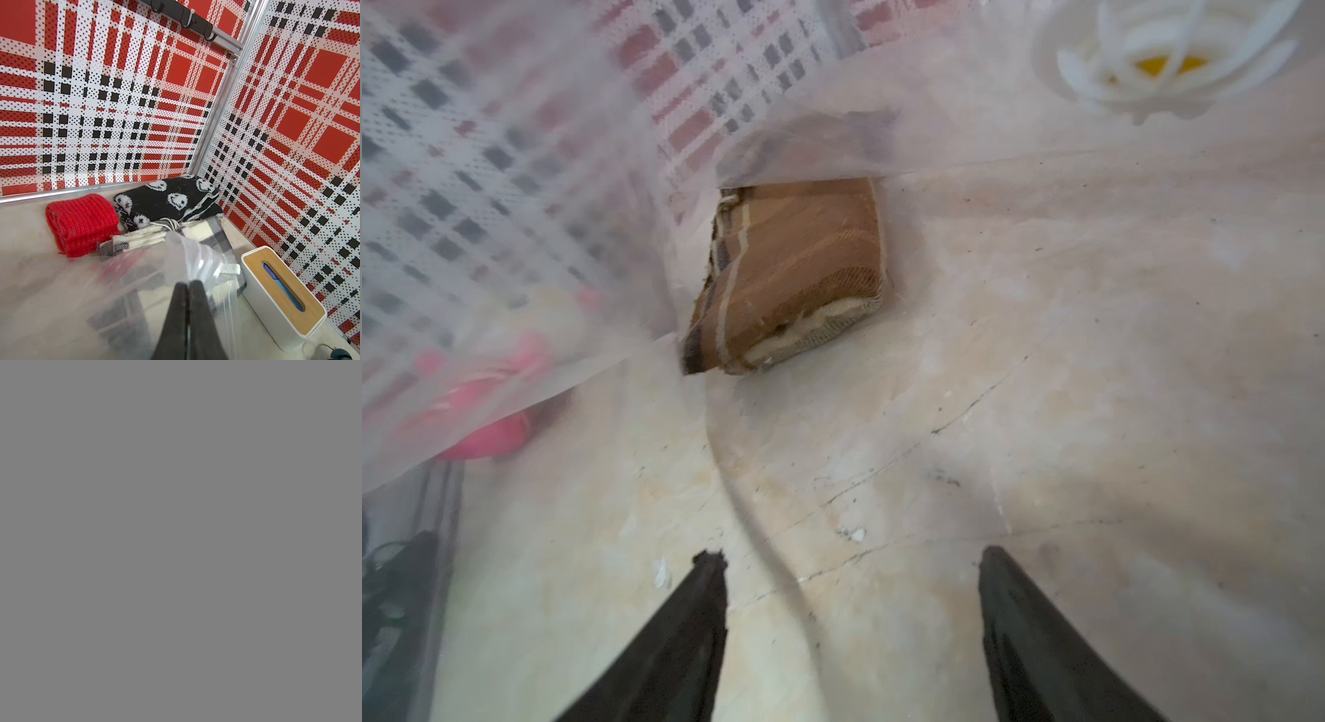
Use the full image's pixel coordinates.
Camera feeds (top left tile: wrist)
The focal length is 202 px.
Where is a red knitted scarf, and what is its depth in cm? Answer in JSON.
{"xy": [81, 223], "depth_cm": 40.7}
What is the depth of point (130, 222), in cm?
48.0
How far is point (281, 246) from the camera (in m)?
0.643
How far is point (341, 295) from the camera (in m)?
0.541
